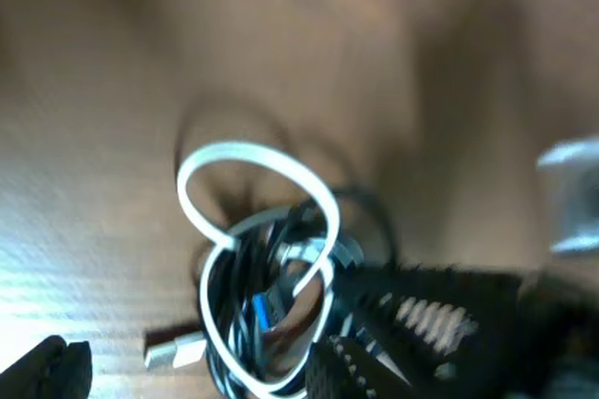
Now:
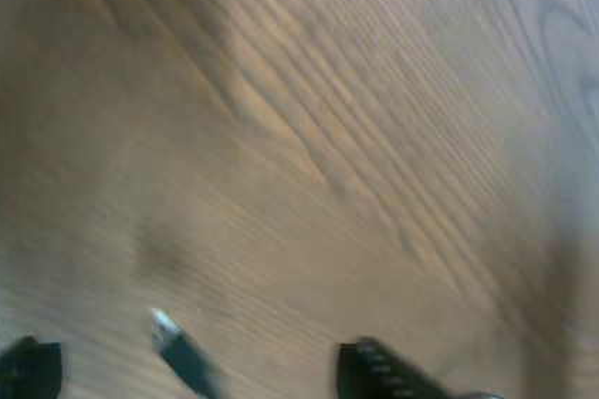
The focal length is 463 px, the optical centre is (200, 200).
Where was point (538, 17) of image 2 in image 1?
out of view
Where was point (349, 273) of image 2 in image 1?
[205, 73]
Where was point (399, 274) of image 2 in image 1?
[302, 51]
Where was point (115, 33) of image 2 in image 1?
out of view
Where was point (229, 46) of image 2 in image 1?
out of view
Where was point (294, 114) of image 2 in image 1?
out of view
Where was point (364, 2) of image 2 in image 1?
out of view
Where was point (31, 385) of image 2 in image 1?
on the gripper
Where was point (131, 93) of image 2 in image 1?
out of view
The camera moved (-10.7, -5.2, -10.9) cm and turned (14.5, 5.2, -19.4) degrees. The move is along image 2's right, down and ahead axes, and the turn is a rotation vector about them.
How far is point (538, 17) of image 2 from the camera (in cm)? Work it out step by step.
In image 1: out of view, so can't triangulate
Depth by eye ≈ 38.5 cm
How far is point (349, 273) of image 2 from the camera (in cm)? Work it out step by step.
In image 1: (205, 73)
Lens distortion: small
Without the rotation = (205, 73) rotated by (-14.5, -5.2, 19.4) degrees = (185, 193)
Disparity in x = 185 - 349 = -164 px
Pixels from centre = 185 - 200 = -15 px
Depth = (focal length · move right - pixels from centre · move ahead) / disparity = (463 · (-10.7) - (-15) · (-10.9)) / (-164) = (-4954.1 - 163.5) / (-164) = -5117.6 / (-164) = 31.2 cm
